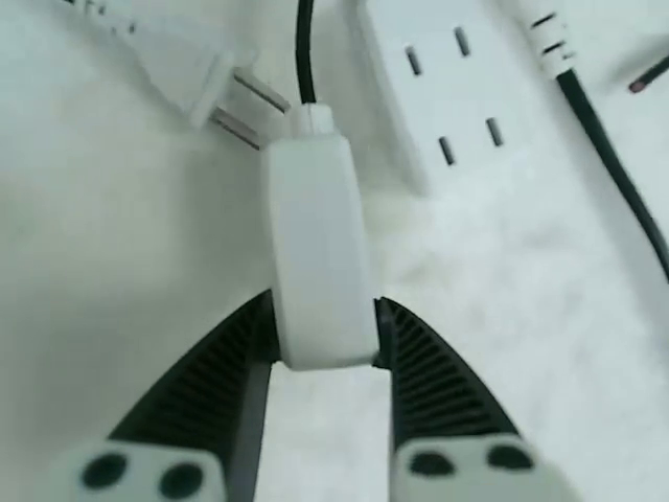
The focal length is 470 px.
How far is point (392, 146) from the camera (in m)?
0.138
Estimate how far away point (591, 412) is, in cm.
14.8
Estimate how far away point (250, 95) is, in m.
0.150
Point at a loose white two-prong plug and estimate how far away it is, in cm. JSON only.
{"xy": [193, 68], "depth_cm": 13.6}
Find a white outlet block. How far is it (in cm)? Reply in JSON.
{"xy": [314, 251], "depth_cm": 10.7}
